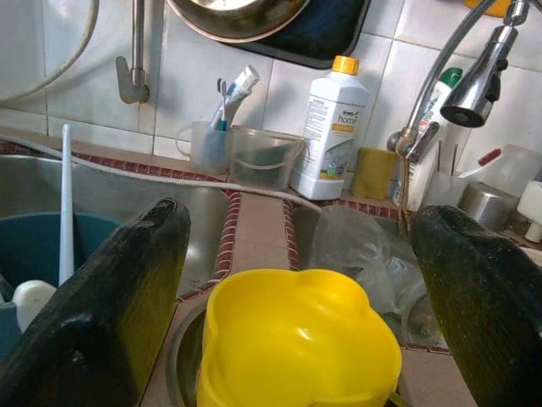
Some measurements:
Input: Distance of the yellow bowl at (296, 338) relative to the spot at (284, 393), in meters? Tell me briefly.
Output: It comes to 0.039 m.
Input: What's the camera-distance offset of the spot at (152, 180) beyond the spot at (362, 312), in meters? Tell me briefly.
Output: 0.321 m farther.
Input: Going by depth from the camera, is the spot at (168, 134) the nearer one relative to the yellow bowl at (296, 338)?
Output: No.
